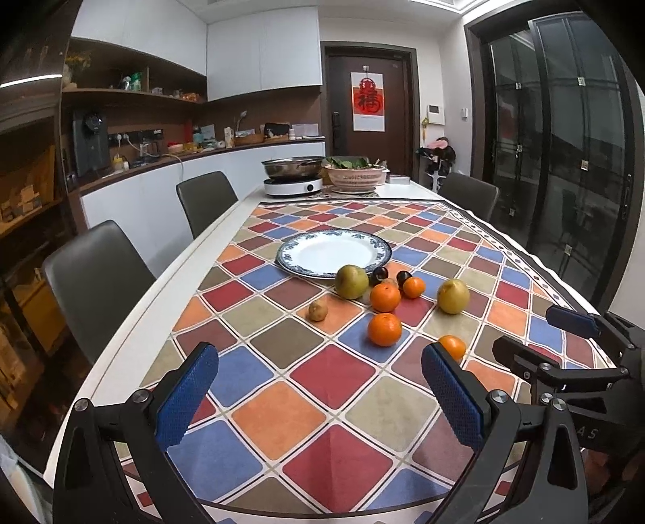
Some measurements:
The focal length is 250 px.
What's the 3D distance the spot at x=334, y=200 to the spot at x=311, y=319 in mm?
Straight line: 647 millimeters.
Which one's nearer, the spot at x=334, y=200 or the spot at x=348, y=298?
It looks like the spot at x=348, y=298 is nearer.
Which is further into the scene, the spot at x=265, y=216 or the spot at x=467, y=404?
The spot at x=265, y=216 is deeper.
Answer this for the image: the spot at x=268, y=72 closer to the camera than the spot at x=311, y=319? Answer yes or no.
no
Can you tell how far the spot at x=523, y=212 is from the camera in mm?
Its depth is about 1288 millimeters.
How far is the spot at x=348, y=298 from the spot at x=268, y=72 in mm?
The distance is about 2133 millimeters.
